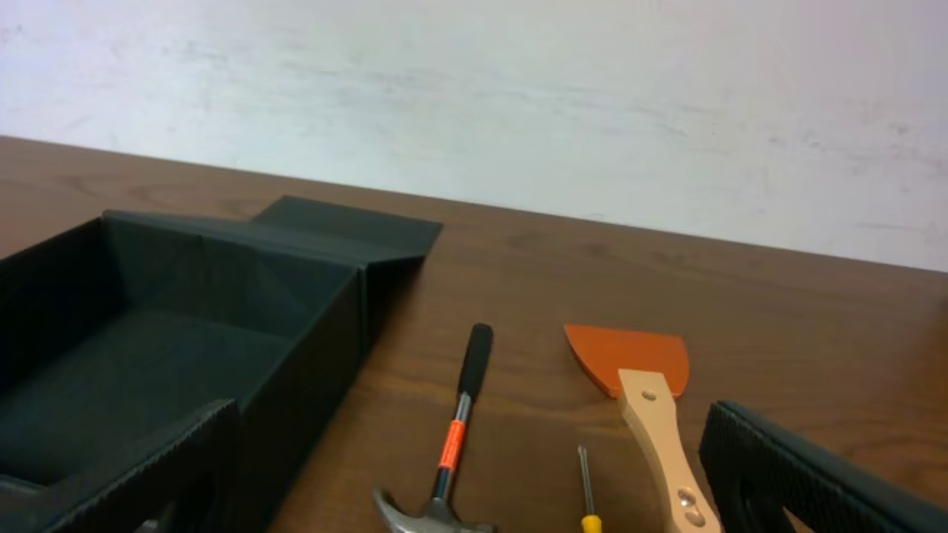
Query: How deep is the handle at (482,333) relative to the fingertips, in the gripper's pointing direction? A rough figure will do.
Result: about 26 cm
